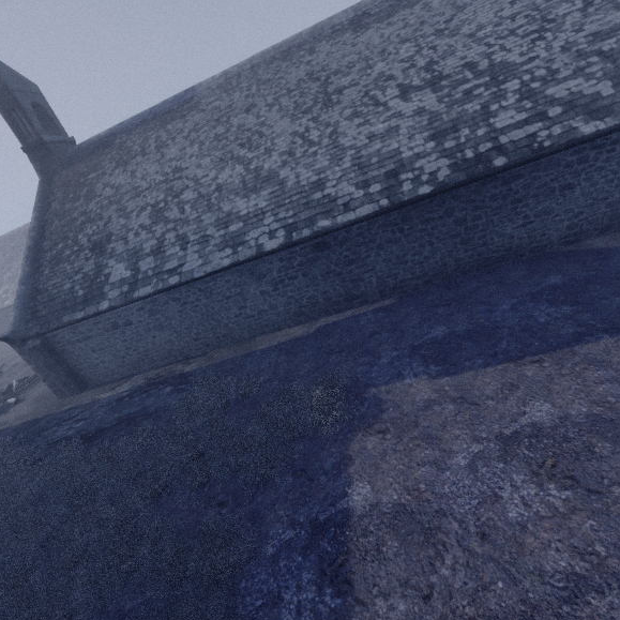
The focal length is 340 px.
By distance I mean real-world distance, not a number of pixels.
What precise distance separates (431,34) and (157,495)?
15559mm

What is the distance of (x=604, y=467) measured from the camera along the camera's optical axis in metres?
4.48

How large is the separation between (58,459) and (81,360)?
531 centimetres

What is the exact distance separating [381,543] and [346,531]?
58cm

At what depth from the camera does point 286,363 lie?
10.2 meters

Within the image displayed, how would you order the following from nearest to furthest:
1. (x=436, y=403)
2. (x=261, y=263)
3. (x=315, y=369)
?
(x=436, y=403) → (x=315, y=369) → (x=261, y=263)

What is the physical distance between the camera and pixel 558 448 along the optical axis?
195 inches

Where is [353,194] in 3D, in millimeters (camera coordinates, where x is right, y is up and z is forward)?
(1354, 3503, 10430)

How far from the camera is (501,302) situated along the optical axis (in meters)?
8.71

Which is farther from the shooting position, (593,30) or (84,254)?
(84,254)

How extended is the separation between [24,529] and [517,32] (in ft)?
60.2

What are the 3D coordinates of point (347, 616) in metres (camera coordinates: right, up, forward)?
(0.47, -3.81, 4.18)

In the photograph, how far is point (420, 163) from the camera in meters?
9.97

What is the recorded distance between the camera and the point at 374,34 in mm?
12505

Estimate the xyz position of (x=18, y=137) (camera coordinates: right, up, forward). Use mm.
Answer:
(-13055, 7733, 16011)

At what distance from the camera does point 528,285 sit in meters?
8.93

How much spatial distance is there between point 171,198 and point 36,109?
9.54 m

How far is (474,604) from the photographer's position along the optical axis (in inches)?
149

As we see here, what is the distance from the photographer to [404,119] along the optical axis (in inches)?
419

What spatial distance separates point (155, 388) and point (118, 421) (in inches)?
60.0

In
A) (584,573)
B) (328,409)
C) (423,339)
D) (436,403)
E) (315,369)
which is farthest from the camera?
(315,369)

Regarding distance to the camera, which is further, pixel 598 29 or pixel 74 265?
pixel 74 265

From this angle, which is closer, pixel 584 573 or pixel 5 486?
pixel 584 573
